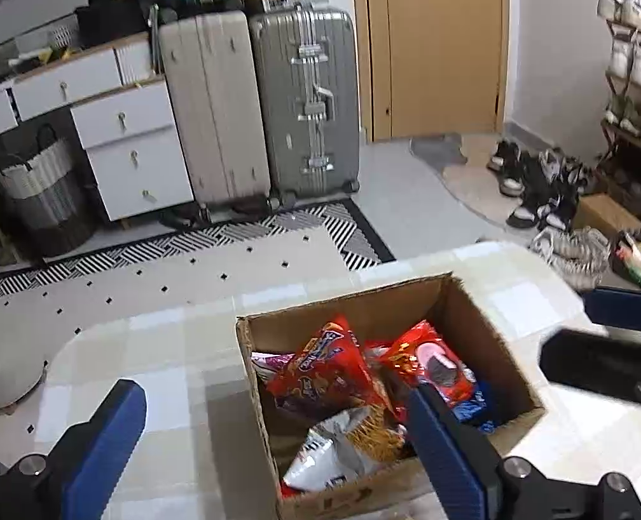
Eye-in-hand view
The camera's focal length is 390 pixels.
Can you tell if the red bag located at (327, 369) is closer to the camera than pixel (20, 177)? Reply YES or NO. YES.
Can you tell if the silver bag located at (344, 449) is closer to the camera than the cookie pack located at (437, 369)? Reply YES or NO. YES.
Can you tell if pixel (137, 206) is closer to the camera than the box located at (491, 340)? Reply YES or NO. NO.
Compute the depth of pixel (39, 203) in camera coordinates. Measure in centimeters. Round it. Along the camera's viewing axis, pixel (39, 203) is 145 centimeters out.
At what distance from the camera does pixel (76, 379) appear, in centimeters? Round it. The camera sees pixel (76, 379) at a depth of 43 centimeters.
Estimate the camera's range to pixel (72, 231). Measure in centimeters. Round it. In this image, the depth of pixel (72, 231) is roughly 164 centimeters.
